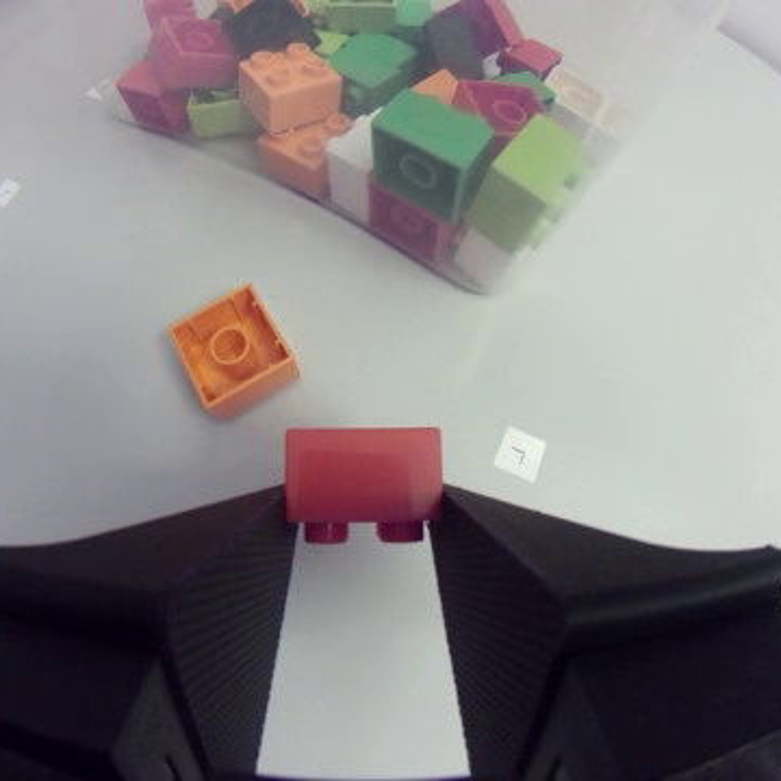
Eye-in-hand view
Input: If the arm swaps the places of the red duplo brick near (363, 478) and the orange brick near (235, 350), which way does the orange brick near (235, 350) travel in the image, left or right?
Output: Right.
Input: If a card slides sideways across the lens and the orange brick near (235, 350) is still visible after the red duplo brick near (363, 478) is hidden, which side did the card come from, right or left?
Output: Right.
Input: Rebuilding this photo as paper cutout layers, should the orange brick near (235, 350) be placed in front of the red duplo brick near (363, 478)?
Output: No.
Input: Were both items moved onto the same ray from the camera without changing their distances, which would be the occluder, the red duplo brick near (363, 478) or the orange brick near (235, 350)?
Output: The red duplo brick.
